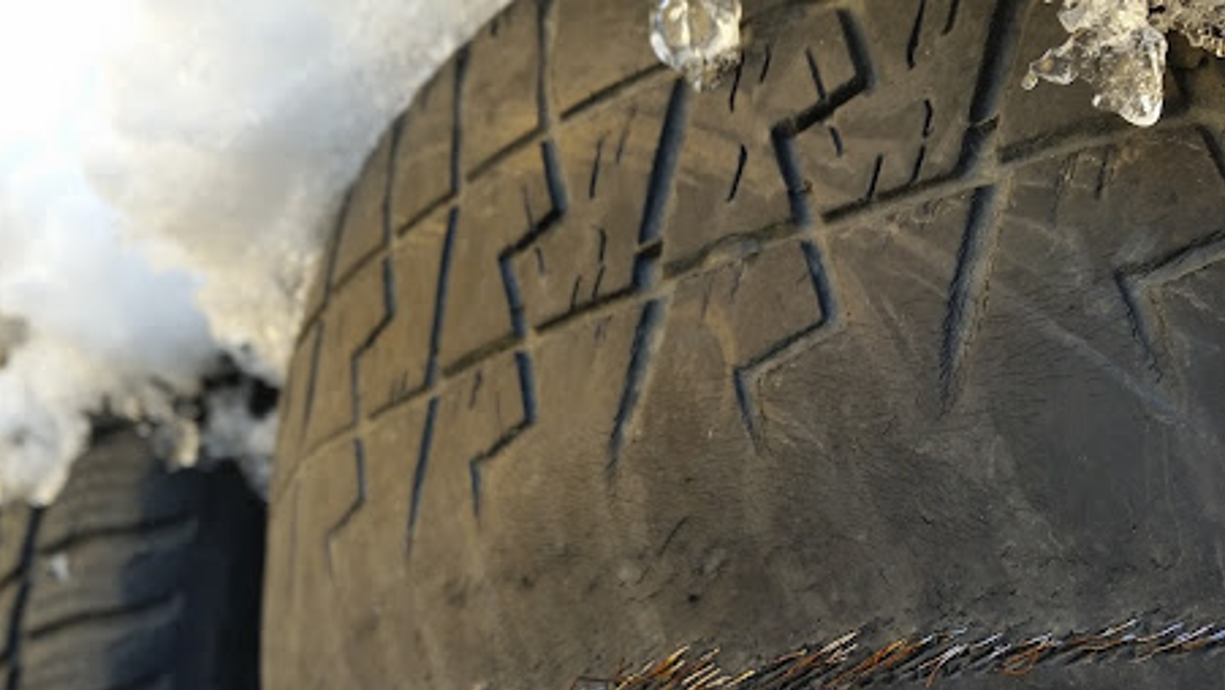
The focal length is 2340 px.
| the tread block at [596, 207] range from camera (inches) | 12.8 |
